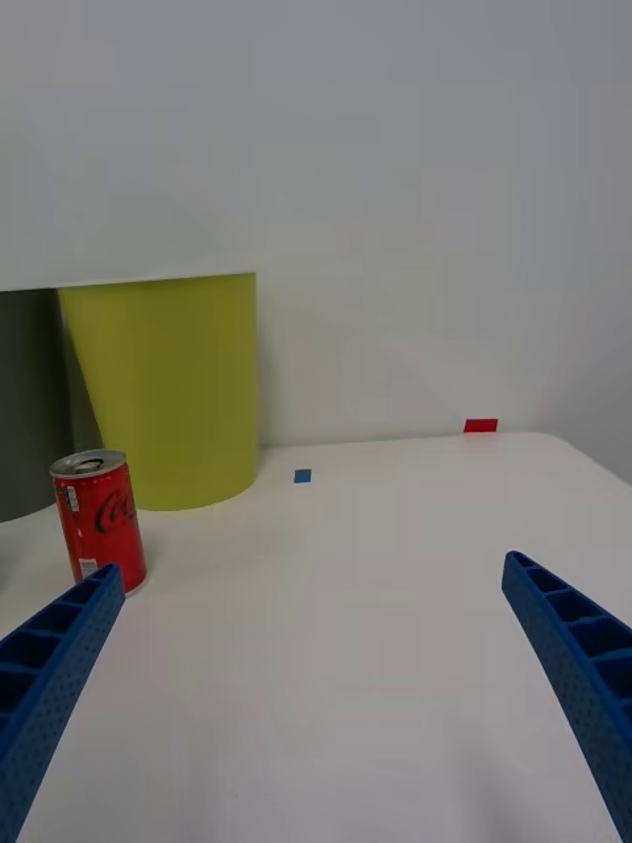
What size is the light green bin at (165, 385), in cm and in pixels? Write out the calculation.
True span ≈ 22.7 cm
Edges: (156, 281), (174, 510)
Span in the image = √((174 - 156)² + (510 - 281)²) = 230 px
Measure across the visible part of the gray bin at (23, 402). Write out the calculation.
True span ≈ 22.7 cm
Edges: (36, 291), (36, 510)
Span in the image = 510 - 291 = 219 px
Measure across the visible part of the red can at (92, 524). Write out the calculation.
True span ≈ 5.1 cm
Edges: (63, 531), (136, 516)
Span in the image = √((136 - 63)² + (531 - 516)²) = 75 px
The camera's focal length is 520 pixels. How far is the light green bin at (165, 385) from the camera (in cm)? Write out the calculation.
Distance from the camera = focal length × true span / span in the image = 520 × 22.7 / 230 = 51.3 cm
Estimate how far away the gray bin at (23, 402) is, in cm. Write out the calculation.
Distance from the camera = focal length × true span / span in the image = 520 × 22.7 / 219 = 53.9 cm
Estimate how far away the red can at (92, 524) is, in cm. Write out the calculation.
Distance from the camera = focal length × true span / span in the image = 520 × 5.1 / 75 = 35.4 cm
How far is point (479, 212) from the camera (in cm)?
60.5
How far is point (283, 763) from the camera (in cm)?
25.5
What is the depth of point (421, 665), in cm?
31.2
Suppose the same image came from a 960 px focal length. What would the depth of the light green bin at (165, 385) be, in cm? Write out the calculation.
Distance from the camera = focal length × true span / span in the image = 960 × 22.7 / 230 = 94.7 cm
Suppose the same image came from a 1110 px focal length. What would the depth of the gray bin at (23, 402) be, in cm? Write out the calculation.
Distance from the camera = focal length × true span / span in the image = 1110 × 22.7 / 219 = 115.1 cm
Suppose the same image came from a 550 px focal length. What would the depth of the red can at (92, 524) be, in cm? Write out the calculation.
Distance from the camera = focal length × true span / span in the image = 550 × 5.1 / 75 = 37.4 cm
